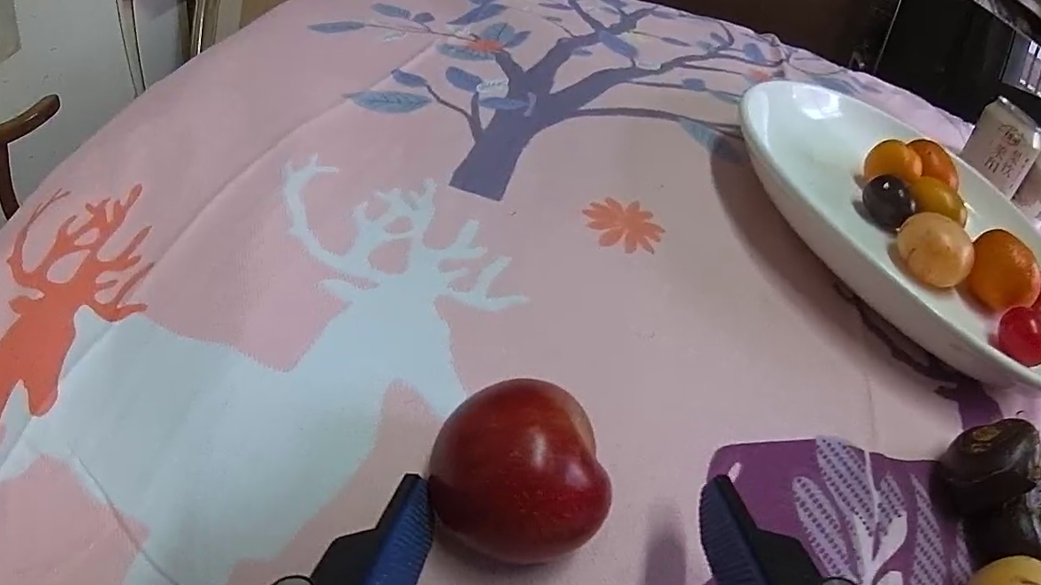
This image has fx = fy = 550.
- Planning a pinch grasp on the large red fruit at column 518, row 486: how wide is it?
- 3.8 cm
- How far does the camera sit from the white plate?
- 29.0 cm
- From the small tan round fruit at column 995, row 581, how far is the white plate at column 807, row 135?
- 26.7 cm
